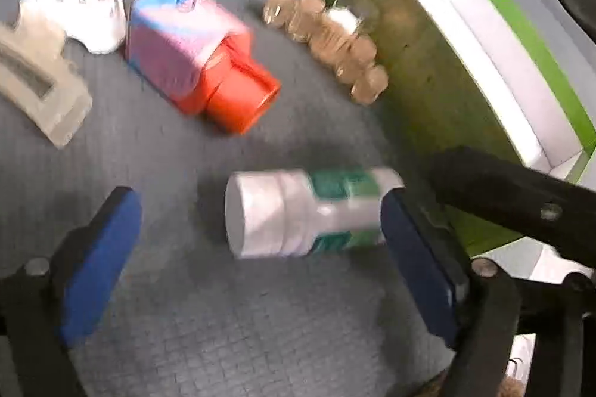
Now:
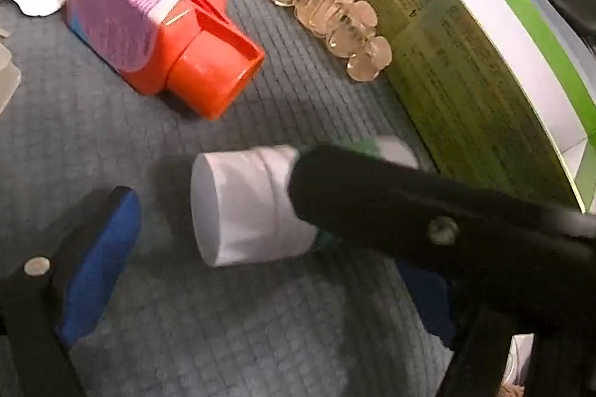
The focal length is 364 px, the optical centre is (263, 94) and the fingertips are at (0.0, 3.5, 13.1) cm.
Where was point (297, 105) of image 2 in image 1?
[308, 126]
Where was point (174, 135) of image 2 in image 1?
[211, 147]
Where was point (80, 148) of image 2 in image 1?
[139, 157]
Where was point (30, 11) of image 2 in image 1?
[94, 49]
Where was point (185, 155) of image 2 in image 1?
[220, 163]
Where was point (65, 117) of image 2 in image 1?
[126, 133]
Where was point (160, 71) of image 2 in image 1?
[201, 99]
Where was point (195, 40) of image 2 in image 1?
[228, 77]
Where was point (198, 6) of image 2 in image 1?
[231, 50]
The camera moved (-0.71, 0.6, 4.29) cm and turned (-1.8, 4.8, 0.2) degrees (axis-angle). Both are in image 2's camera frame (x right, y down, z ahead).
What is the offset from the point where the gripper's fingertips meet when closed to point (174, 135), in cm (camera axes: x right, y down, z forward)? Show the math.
Match in image 1: (211, 147)
Lens distortion: small
Corrected for the turn = (211, 147) rotated by (1.8, -4.8, -0.2) degrees = (180, 136)
Parallax in x = 180 - 174 = 6 px, too small to triangulate
Estimated depth ~ 13.8 cm
Right of the camera = (x - centre x) * depth / focal length = (174 - 263) * 13.8 / 364 = -3.4 cm
Down from the camera = (y - centre y) * depth / focal length = (135 - 94) * 13.8 / 364 = 1.6 cm
Offset = (right, down, depth) - fingertips = (-3.4, 1.6, 13.8) - (0.0, 3.5, 13.1) = (-3.4, -1.9, 0.7) cm
Is that point where the fingertips would close? maybe
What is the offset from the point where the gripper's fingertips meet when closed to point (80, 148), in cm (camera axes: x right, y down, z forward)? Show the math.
Match in image 1: (139, 157)
Lens distortion: too large to triangulate
Estimated depth ~ 11.9 cm
Right of the camera ~ -6.6 cm
Down from the camera ~ 2.0 cm
Offset = (right, down, depth) - fingertips = (-6.6, 2.0, 11.9) - (0.0, 3.5, 13.1) = (-6.6, -1.5, -1.2) cm
Is that point where the fingertips would close? no
